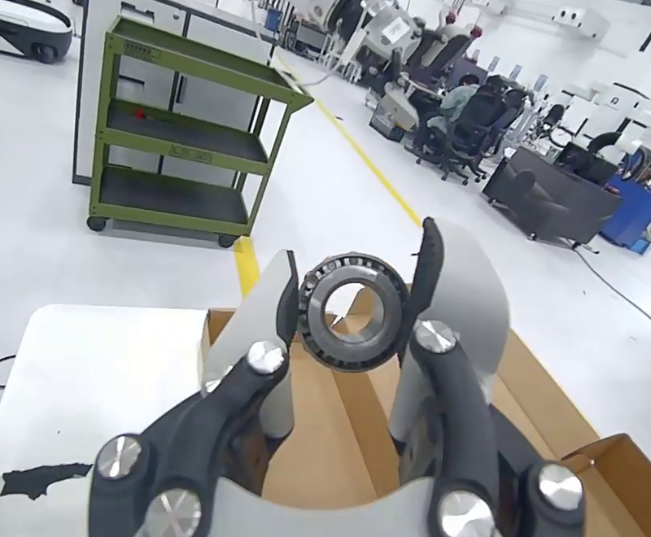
How far apart, point to point, are the point at (120, 233) and the point at (639, 421)? Report lengths in centimetres. Answer in JSON.
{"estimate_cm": 257}
distance camera the point at (639, 421)
Report lengths in centimetres. Answer in JSON.
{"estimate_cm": 183}
Does the point at (627, 360) fall at a range of less than 300 centimetres from the camera? Answer in JSON.
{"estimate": true}
Estimate depth: the point at (12, 264). Report lengths in centimetres. Answer in JSON.
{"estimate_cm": 127}
depth of the point at (37, 41)
Report lengths in centimetres. Answer in JSON.
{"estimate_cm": 244}
what is distance between the point at (627, 360) and the point at (296, 144)
Report lengths in centimetres. Answer in JSON.
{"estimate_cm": 265}
